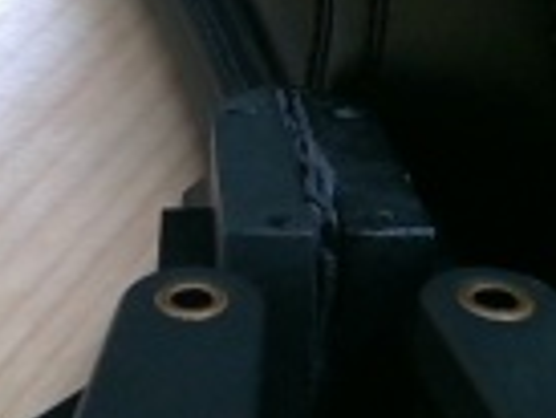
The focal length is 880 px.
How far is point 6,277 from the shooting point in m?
0.126

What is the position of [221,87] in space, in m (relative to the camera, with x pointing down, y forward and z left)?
(-0.019, 0.134, 0.009)

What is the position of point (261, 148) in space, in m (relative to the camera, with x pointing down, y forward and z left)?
(-0.007, 0.095, 0.002)

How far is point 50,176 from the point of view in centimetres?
13.1

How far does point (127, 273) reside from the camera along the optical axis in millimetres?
134

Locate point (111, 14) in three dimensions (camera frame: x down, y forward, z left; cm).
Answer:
(-3.2, 14.1, 2.7)

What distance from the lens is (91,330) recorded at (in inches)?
5.11

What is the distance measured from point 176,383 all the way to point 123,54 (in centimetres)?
8.6

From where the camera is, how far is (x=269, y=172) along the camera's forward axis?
0.296 ft

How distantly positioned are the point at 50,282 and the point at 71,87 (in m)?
0.031

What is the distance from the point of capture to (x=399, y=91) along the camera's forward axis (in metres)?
0.099

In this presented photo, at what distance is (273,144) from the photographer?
9.6 centimetres

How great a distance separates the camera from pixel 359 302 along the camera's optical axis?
0.278ft

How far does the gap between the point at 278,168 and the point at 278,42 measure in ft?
0.109

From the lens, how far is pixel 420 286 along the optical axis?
85mm
